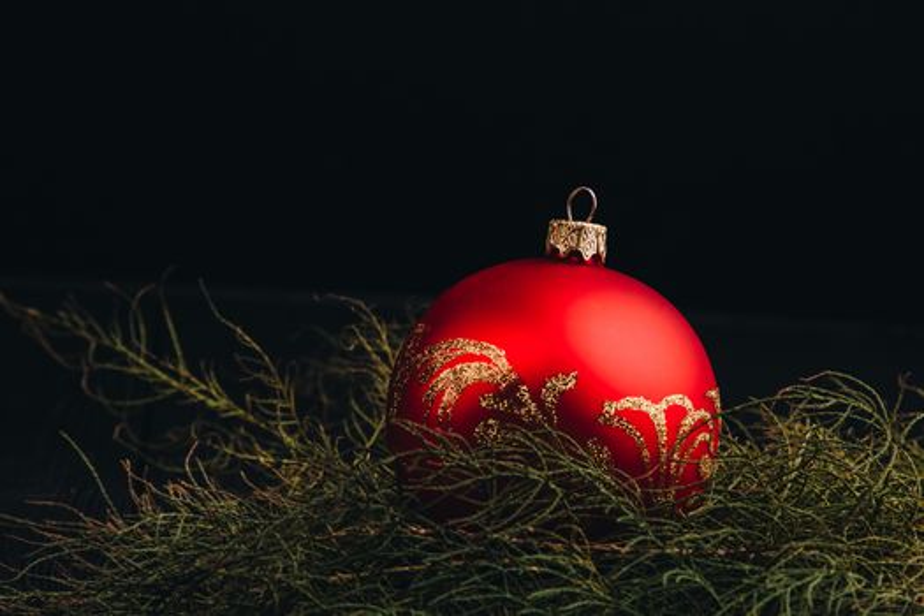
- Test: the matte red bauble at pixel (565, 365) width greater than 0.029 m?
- Yes.
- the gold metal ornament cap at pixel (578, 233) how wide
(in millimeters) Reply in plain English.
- The physical width of the gold metal ornament cap at pixel (578, 233) comes out to 12 mm.
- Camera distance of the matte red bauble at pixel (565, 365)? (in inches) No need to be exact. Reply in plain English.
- The matte red bauble at pixel (565, 365) sits 20 in from the camera.
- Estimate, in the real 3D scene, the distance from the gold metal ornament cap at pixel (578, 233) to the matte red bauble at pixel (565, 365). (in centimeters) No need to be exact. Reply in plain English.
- The 3D distance between the gold metal ornament cap at pixel (578, 233) and the matte red bauble at pixel (565, 365) comes to 4 cm.
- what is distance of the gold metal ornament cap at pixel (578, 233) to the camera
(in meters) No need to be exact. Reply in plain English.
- The distance from the camera to the gold metal ornament cap at pixel (578, 233) is 0.54 m.
